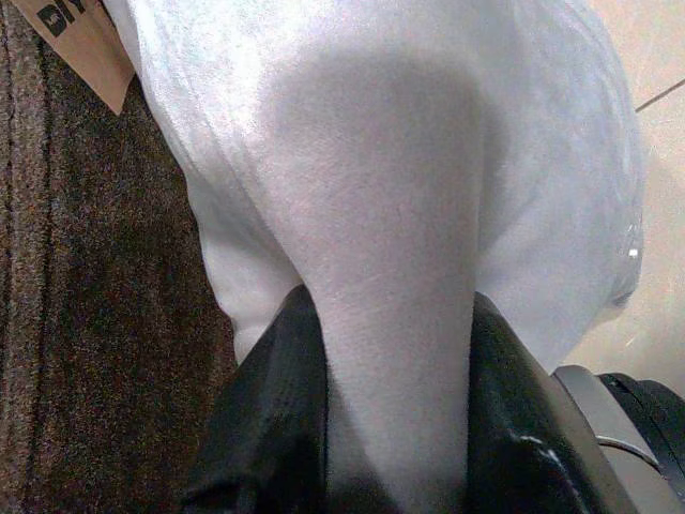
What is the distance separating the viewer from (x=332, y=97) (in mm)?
63

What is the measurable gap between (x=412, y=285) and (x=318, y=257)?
14mm

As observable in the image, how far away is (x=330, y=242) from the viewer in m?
0.063

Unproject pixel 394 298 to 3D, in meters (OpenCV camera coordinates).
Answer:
(0.007, 0.006, 0.063)

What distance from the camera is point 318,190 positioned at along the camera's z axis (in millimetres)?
63

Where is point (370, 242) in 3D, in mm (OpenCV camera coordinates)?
(3, -2, 62)

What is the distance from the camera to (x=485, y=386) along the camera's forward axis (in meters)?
0.060

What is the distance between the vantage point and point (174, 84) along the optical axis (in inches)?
3.21

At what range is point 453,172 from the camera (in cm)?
6.4

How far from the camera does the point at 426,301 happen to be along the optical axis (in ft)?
0.208

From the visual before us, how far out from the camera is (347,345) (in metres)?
0.064

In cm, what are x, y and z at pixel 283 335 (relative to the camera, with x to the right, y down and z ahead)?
(-0.9, 1.1, 6.3)

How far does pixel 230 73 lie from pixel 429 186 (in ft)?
0.125

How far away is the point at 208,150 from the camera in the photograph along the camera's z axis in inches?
3.04

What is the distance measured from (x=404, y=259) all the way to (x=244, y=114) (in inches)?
1.33

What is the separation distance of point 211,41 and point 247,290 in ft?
0.198

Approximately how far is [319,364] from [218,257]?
67 millimetres

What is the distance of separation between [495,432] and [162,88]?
8.3cm
